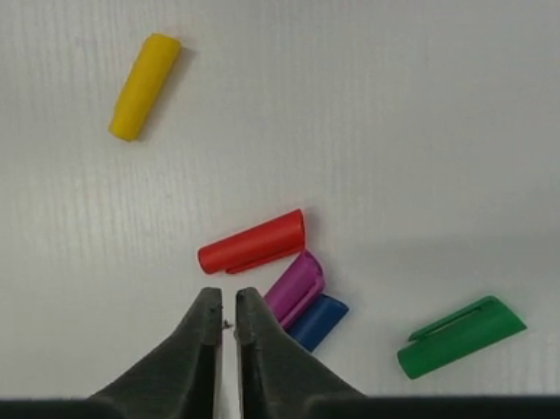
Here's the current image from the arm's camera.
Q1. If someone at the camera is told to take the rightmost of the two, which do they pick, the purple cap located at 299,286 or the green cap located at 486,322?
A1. The green cap

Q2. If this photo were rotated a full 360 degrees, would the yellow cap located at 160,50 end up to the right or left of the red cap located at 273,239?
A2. Left

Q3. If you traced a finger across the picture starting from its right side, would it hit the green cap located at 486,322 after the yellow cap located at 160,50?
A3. No

